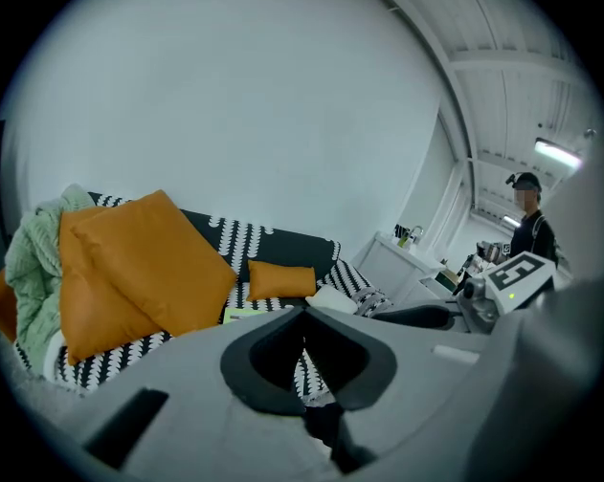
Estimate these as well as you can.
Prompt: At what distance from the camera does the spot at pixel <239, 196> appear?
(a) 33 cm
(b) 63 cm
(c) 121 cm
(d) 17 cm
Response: b

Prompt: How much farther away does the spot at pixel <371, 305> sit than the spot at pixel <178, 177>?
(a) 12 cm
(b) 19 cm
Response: b

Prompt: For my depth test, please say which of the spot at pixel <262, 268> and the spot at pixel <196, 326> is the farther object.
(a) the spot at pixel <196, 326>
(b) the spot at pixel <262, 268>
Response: b

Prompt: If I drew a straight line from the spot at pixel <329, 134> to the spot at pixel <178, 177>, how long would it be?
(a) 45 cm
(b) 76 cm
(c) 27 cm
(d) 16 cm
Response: b

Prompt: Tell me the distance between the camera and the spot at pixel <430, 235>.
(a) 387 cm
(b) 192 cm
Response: b

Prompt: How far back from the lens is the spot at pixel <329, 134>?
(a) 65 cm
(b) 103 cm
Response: a

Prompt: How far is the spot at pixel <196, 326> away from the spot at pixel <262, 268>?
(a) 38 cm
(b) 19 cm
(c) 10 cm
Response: a

